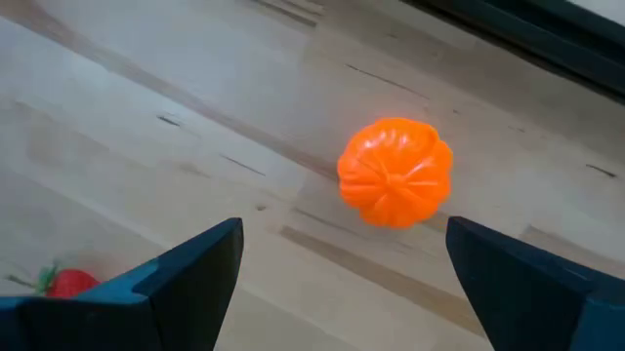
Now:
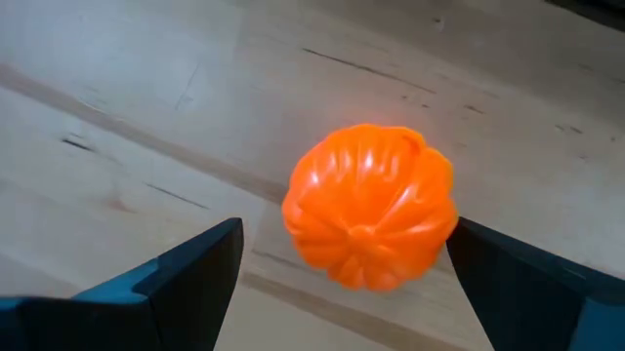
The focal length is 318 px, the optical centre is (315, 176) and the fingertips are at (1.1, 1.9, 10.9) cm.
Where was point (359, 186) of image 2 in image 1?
[398, 151]
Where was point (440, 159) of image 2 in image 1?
[446, 147]
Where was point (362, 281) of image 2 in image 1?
[387, 217]
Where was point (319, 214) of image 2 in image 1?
[370, 165]
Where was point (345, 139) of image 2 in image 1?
[389, 124]
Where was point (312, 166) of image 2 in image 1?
[366, 137]
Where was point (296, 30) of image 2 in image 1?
[343, 53]
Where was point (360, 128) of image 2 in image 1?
[398, 119]
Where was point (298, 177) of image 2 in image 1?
[354, 145]
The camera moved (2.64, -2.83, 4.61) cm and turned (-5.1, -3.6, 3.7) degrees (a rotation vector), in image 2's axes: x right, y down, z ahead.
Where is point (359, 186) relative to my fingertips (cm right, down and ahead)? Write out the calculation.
In image 1: (398, 151)
Lens distortion: small
Without the rotation = (398, 151) rotated by (5.1, 3.6, -3.7) degrees = (418, 115)
Parallax in y = 115 - 186 = -71 px
Pixels from centre = 115 - 176 = -61 px
Depth = (focal length * move down - pixels from centre * move ahead) / parallax = (318 * (-2.83) - (-61) * 4.61) / (-71) = (-899.94 - (-281.21)) / (-71) = -618.73 / (-71) = 8.7 cm
Right of the camera = (x - centre x) * depth / focal length = (359 - 315) * 8.7 / 318 = 1.2 cm
Down from the camera = (y - centre y) * depth / focal length = (186 - 176) * 8.7 / 318 = 0.3 cm
Offset = (right, down, depth) - fingertips = (1.2, 0.3, 8.7) - (1.1, 1.9, 10.9) = (0.1, -1.6, -2.2) cm
If I closed now, would that point be between the fingertips? no
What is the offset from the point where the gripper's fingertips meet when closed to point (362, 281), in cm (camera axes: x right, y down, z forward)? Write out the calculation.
In image 1: (387, 217)
Lens distortion: small
Without the rotation = (387, 217) rotated by (5.1, 3.6, -3.7) degrees = (409, 184)
Parallax in y = 184 - 281 = -97 px
Pixels from centre = 184 - 176 = 8 px
Depth = (focal length * move down - pixels from centre * move ahead) / parallax = (318 * (-2.83) - 8 * 4.61) / (-97) = (-899.94 - 36.88) / (-97) = -936.82 / (-97) = 9.7 cm
Right of the camera = (x - centre x) * depth / focal length = (362 - 315) * 9.7 / 318 = 1.4 cm
Down from the camera = (y - centre y) * depth / focal length = (281 - 176) * 9.7 / 318 = 3.2 cm
Offset = (right, down, depth) - fingertips = (1.4, 3.2, 9.7) - (1.1, 1.9, 10.9) = (0.3, 1.3, -1.2) cm
If I closed now, would that point be between the fingertips? yes
